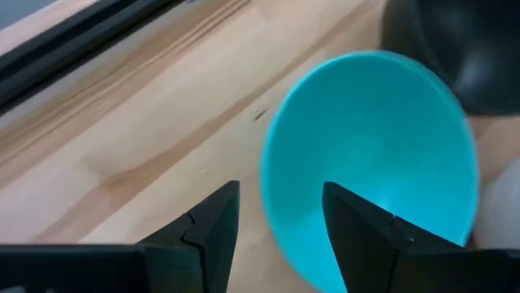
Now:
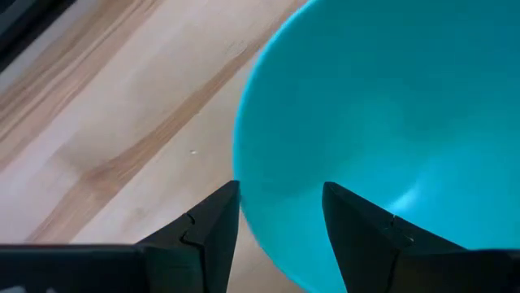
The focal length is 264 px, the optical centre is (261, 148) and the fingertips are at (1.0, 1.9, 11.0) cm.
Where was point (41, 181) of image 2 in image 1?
[62, 184]
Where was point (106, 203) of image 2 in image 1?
[118, 208]
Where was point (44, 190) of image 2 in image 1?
[65, 191]
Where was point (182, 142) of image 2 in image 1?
[193, 161]
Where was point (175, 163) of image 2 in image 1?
[185, 178]
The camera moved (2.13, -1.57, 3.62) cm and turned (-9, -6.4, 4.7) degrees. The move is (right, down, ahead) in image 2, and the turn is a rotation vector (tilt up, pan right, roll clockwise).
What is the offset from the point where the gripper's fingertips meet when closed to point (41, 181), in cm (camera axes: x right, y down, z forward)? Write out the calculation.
Match in image 1: (62, 184)
Lens distortion: small
Without the rotation = (62, 184) rotated by (9, 6.4, -4.7) degrees = (109, 155)
Shift in x = 109 − 41 = 68 px
Pixels from centre = 109 − 261 = -152 px
Depth = (focal length × move right − pixels from centre × move ahead) ÷ shift = (264 × 2.13 − (-152) × 3.62) ÷ 68 = (562.32 − (-550.24)) ÷ 68 = 1112.56 ÷ 68 = 16.4 cm
Right of the camera ≈ -13.9 cm
Down from the camera ≈ 2.1 cm
Offset = (right, down, depth) − fingertips = (-13.9, 2.1, 16.4) − (1.0, 1.9, 11.0) = (-14.9, 0.2, 5.4) cm
Would closing now pinch that exact spot? no
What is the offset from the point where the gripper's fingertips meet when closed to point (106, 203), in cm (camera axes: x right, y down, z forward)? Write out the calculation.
Match in image 1: (118, 208)
Lens distortion: small
Without the rotation = (118, 208) rotated by (9, 6.4, -4.7) degrees = (160, 173)
Shift in x = 160 − 106 = 54 px
Pixels from centre = 160 − 261 = -101 px
Depth = (focal length × move right − pixels from centre × move ahead) ÷ shift = (264 × 2.13 − (-101) × 3.62) ÷ 54 = (562.32 − (-365.62)) ÷ 54 = 927.94 ÷ 54 = 17.2 cm
Right of the camera = (x − centre x) × depth ÷ focal length = (106 − 261) × 17.2 ÷ 264 = -10.1 cm
Down from the camera = (y − centre y) × depth ÷ focal length = (203 − 148) × 17.2 ÷ 264 = 3.6 cm
Offset = (right, down, depth) − fingertips = (-10.1, 3.6, 17.2) − (1.0, 1.9, 11.0) = (-11.1, 1.7, 6.2) cm
Would closing now pinch that exact spot? no
